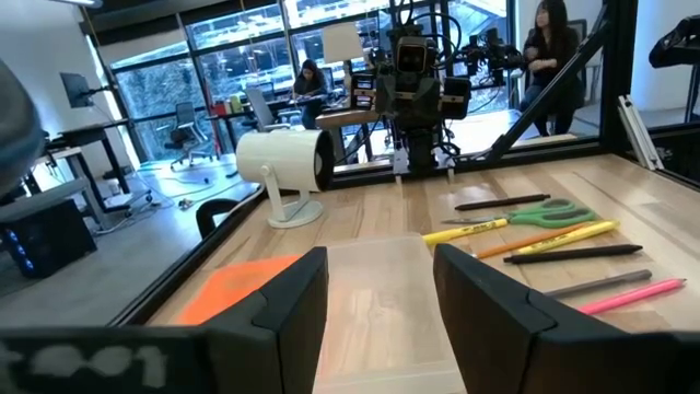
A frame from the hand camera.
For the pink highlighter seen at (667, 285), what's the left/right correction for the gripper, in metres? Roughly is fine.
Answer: My estimate is 0.29 metres right.
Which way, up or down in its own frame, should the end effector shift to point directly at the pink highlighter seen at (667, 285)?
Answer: Shift down.
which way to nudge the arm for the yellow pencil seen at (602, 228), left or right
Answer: Should be right.
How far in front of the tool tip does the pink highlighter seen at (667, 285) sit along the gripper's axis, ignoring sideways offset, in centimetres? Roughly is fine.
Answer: Approx. 19 centimetres.
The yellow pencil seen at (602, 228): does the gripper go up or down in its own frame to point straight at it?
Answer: Go down.
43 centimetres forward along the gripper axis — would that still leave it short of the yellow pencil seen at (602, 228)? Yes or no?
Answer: no
